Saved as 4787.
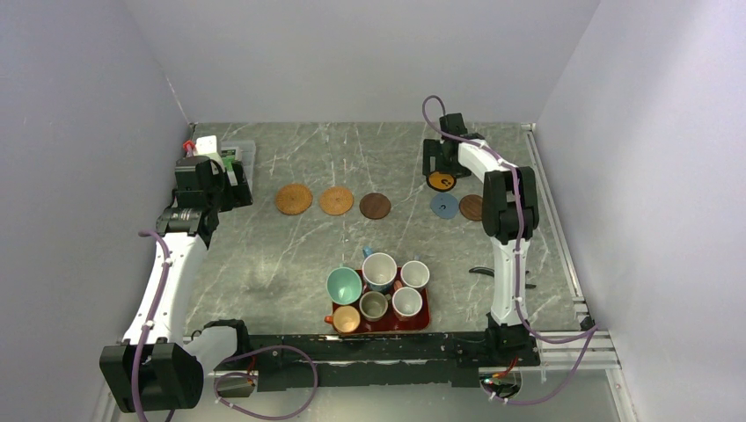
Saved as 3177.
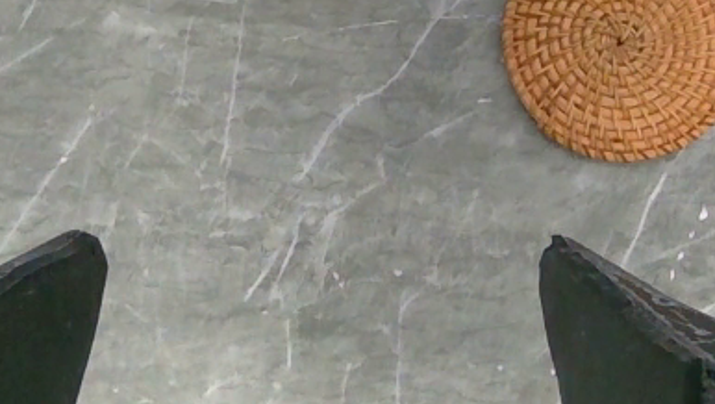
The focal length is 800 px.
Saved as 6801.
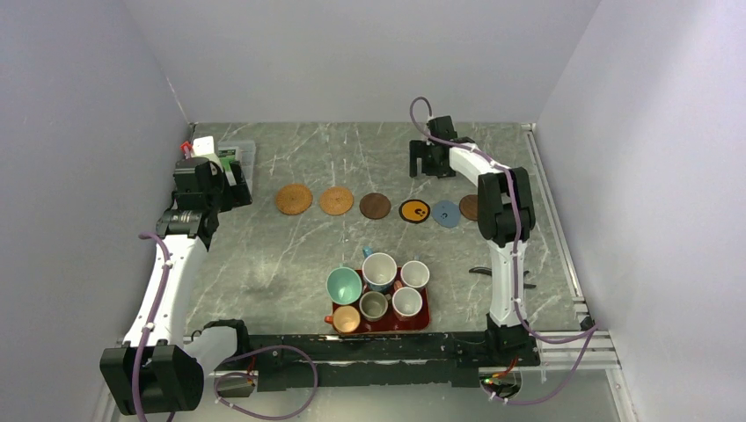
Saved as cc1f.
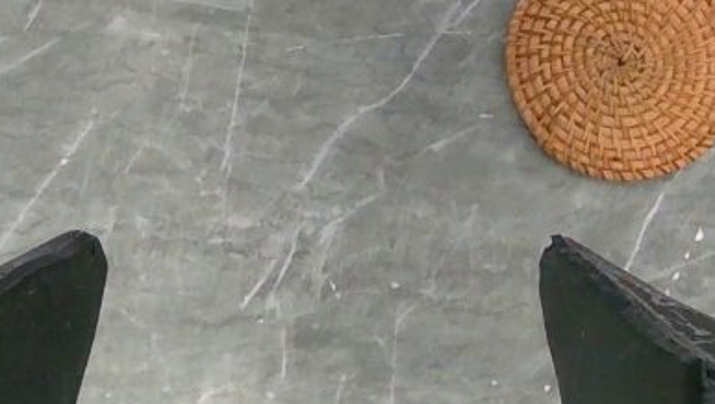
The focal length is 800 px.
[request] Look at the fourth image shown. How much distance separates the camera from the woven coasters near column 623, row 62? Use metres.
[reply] About 0.354 metres
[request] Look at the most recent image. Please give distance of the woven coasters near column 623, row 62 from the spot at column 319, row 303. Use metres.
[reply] About 0.171 metres
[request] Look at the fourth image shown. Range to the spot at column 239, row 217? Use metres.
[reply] About 0.345 metres
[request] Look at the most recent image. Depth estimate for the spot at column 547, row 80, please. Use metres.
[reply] About 0.351 metres
